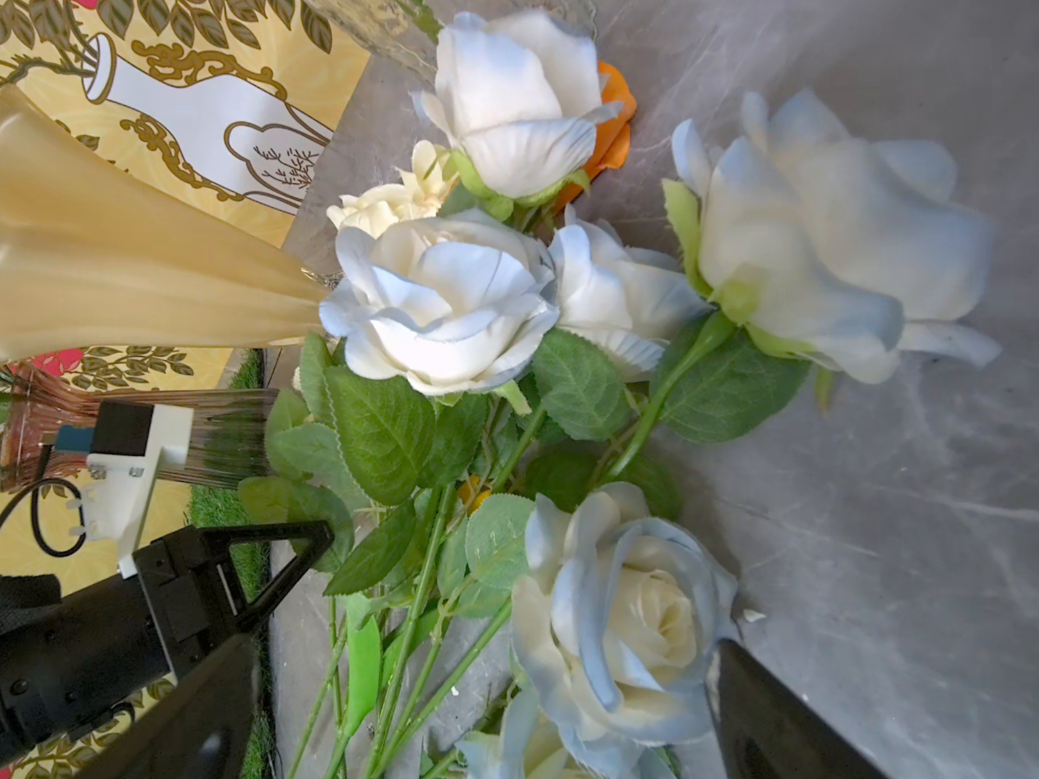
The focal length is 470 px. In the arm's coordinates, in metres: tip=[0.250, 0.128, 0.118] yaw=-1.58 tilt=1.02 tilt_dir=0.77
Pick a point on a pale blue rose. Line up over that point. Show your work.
Pale blue rose: at (622, 626)
Spot straight below the gripper: (678, 602)
Gap right in the picture ≈ -0.010 m
Gap up in the picture ≈ -0.005 m
Picture right, in the arm's axes = (cos(yaw), sin(yaw)) = (cos(-1.58), sin(-1.58)) = (-0.009, -1.000)
Picture up, in the arm's axes = (-sin(yaw), cos(yaw)) = (1.000, -0.009)
Move = gap right × picture right + gap up × picture up = -0.010 × (-0.009, -1.000) + (-0.005) × (1.000, -0.009) = (-0.005, 0.010) m
New position = tip + move = (0.250, 0.128) + (-0.005, 0.010) = (0.245, 0.138) m
Distance to move = √((-0.005)² + 0.010²) = 0.011 m
Lined up to begin with (within 0.02 m)? 0.011 < 0.02, so yes
